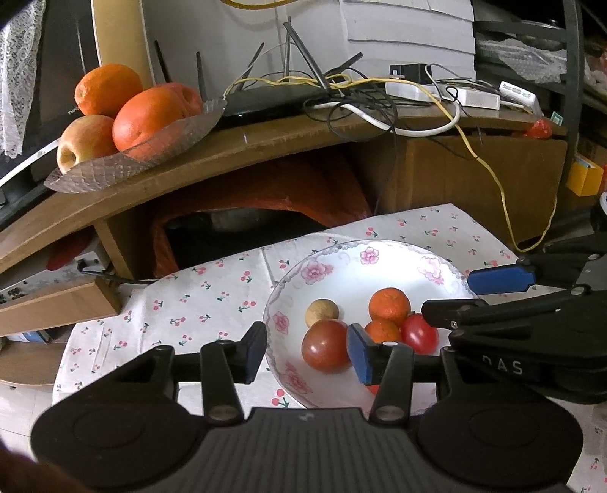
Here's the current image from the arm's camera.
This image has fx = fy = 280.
[request] Is the spot at pixel (395, 397) or is the spot at pixel (192, 40) the farther one from the camera?
[1] the spot at pixel (395, 397)
[2] the spot at pixel (192, 40)
[reply] [2]
[request] Is the gap between the camera and the spot at pixel (147, 289) smaller than 0.43 m?
[1] No
[2] Yes
[reply] [2]
[request] Compute the depth of the spot at pixel (252, 74) in camera coordinates.
[1] 0.36 m
[2] 0.54 m
[3] 0.24 m
[reply] [2]
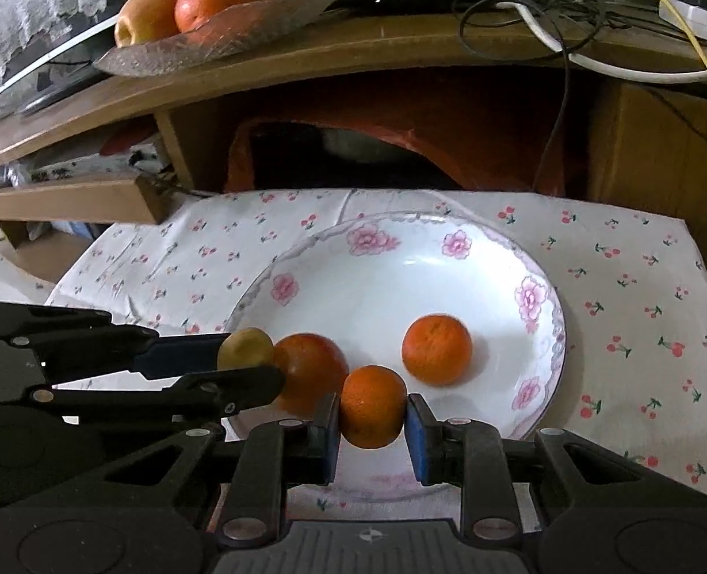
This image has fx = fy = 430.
[request] Is the spot at pixel (359, 283) or is the spot at pixel (26, 137) the farther one from the camera?
[1] the spot at pixel (26, 137)
[2] the spot at pixel (359, 283)
[reply] [1]
[request] Is the gap between the camera and the spot at pixel (61, 321) smaller than 0.2 m?
[1] No
[2] Yes
[reply] [2]
[request] Compute the depth of the spot at pixel (455, 249) in camera coordinates.
[1] 1.13 m
[2] 0.54 m
[3] 0.12 m
[4] 0.26 m
[reply] [4]
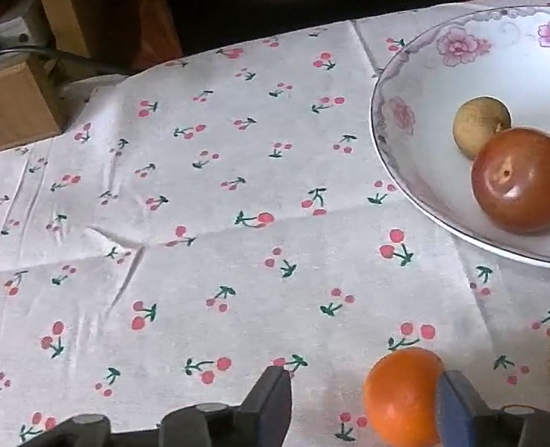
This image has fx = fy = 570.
[request] Is the spot at pixel (62, 205) or is the spot at pixel (500, 134) the farther one from the camera?
[1] the spot at pixel (62, 205)
[2] the spot at pixel (500, 134)
[reply] [1]
[request] Is the gap between the camera and the spot at pixel (151, 259) smaller than 0.1 m?
[1] Yes
[2] No
[reply] [2]
[request] Compute the depth of the spot at pixel (405, 41) in camera coordinates.
[1] 0.52 m
[2] 0.21 m
[3] 0.82 m
[4] 0.33 m
[reply] [4]
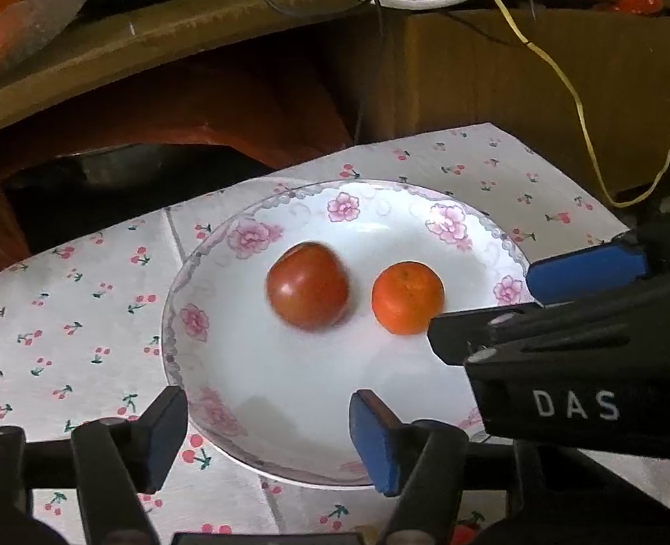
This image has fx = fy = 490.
[request] Is the spot at pixel (28, 85) or is the spot at pixel (174, 206) the farther one from the camera?
[1] the spot at pixel (174, 206)
[2] the spot at pixel (28, 85)
[reply] [1]
[request] Is the gap between the camera and the spot at pixel (578, 171) smaller than 0.2 m?
[1] Yes
[2] No
[reply] [2]
[request] Compute the depth of the spot at pixel (292, 92) in camera coordinates.
[1] 2.28 m
[2] 0.48 m
[3] 1.05 m
[reply] [2]
